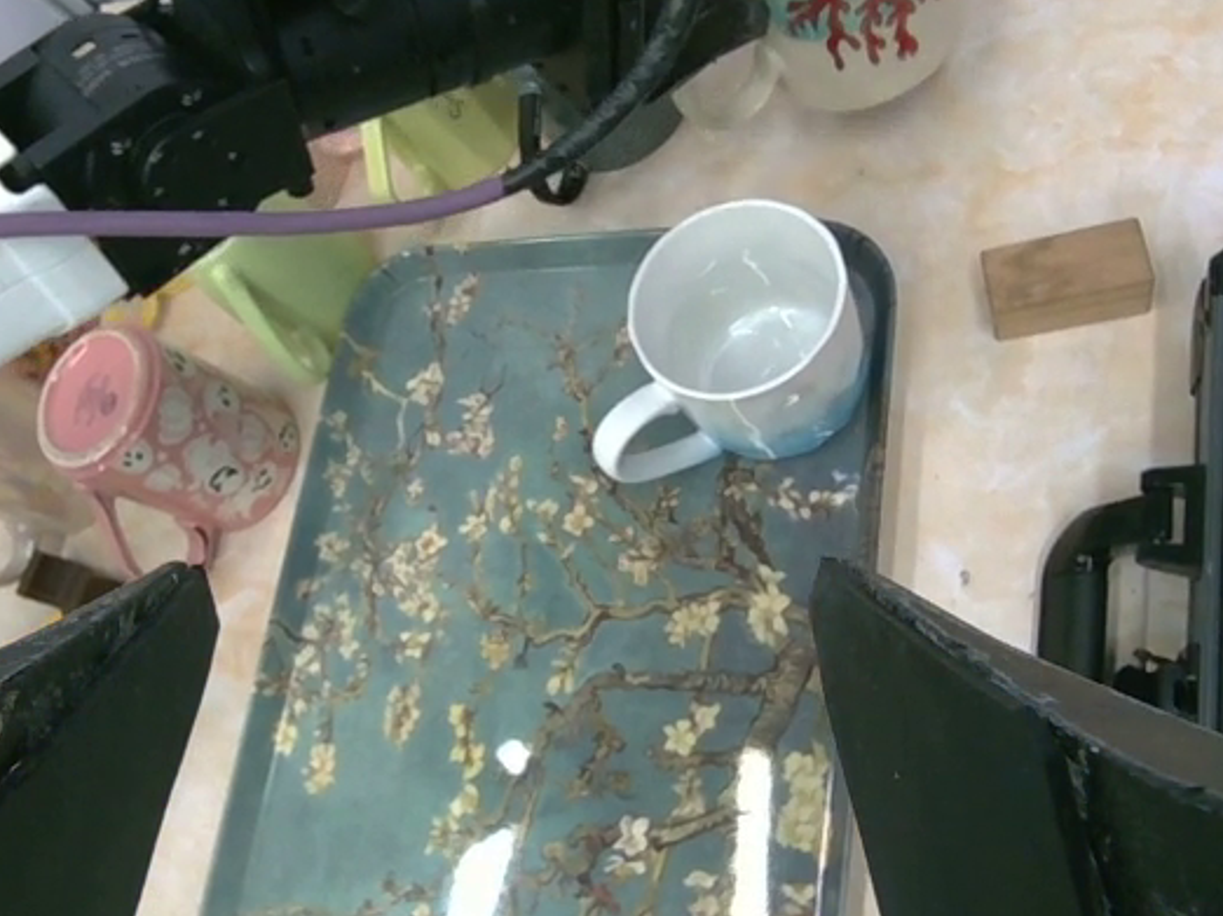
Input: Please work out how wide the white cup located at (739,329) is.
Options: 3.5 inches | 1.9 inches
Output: 3.5 inches
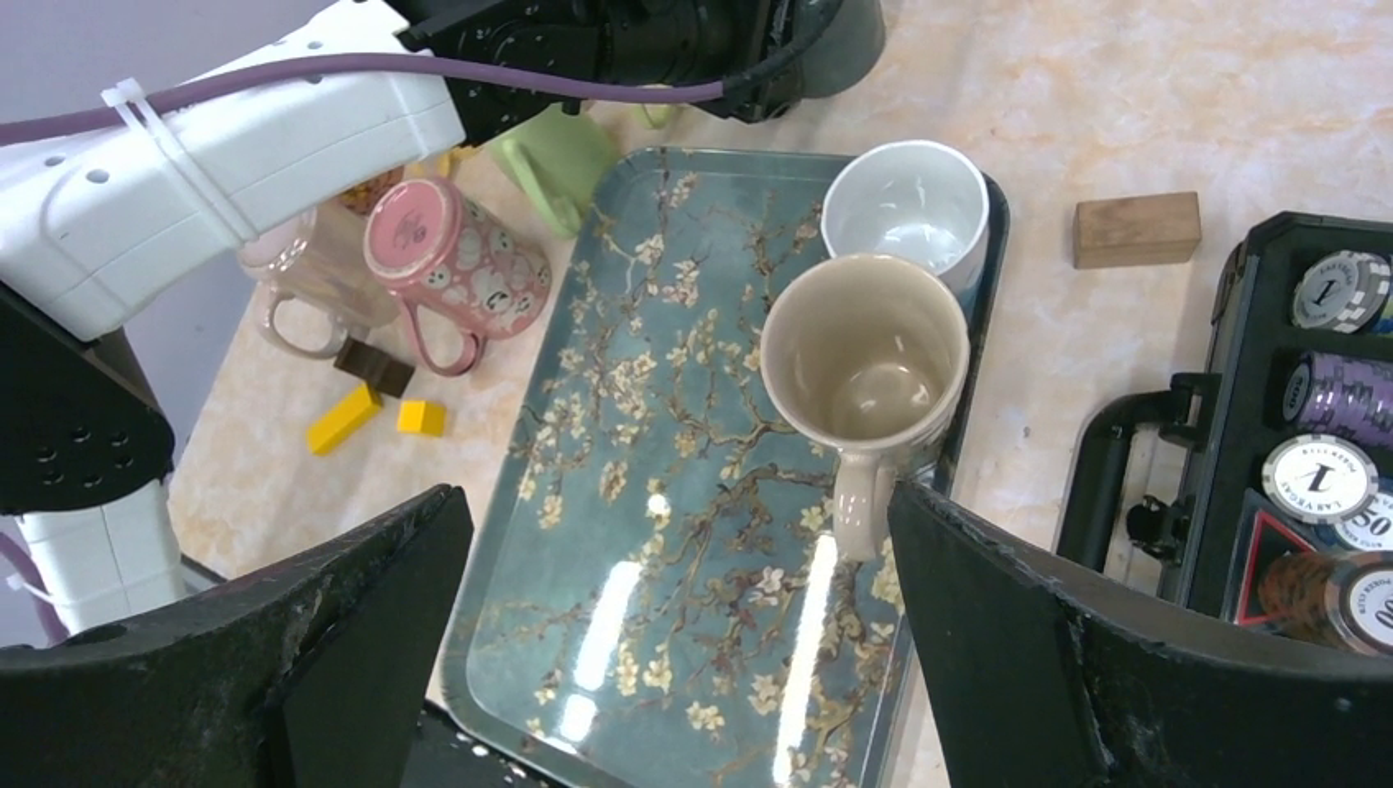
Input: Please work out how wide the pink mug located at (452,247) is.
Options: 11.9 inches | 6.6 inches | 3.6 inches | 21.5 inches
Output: 3.6 inches
